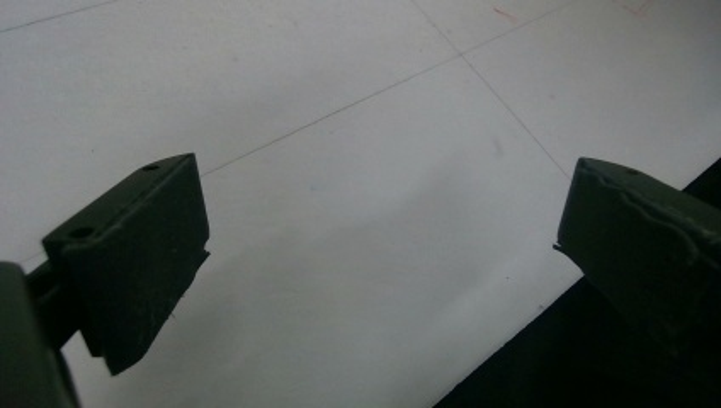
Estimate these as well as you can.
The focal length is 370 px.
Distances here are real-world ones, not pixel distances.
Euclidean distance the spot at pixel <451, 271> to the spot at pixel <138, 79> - 142 mm
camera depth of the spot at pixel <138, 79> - 144 mm
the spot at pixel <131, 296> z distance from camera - 65 mm
